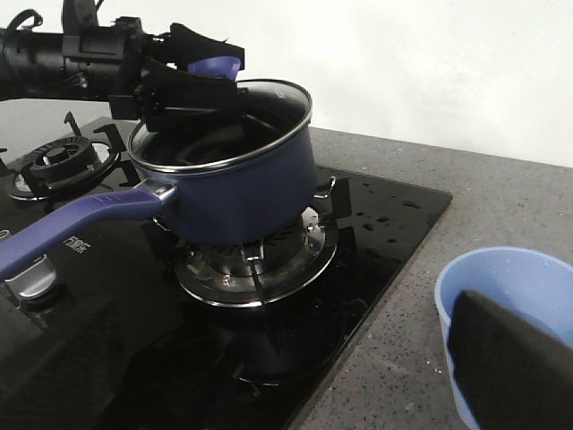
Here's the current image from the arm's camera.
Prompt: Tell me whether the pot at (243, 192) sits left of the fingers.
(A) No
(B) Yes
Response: (B)

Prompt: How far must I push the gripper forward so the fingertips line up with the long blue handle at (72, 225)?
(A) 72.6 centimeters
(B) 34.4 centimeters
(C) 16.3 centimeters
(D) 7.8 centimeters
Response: (C)

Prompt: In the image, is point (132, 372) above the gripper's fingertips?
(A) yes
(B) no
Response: (B)

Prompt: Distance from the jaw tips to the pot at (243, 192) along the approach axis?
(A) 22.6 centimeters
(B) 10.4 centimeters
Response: (A)

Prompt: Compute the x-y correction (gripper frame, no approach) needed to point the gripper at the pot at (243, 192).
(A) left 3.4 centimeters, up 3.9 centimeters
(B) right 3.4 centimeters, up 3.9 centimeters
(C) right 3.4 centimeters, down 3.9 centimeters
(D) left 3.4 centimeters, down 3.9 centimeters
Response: (D)

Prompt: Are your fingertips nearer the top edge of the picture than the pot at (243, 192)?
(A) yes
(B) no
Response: (B)

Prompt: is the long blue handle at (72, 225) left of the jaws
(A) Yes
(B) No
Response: (A)

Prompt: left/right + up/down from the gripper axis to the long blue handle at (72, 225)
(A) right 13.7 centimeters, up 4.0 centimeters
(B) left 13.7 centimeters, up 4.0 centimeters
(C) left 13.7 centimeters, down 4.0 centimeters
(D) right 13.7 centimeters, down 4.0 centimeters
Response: (C)

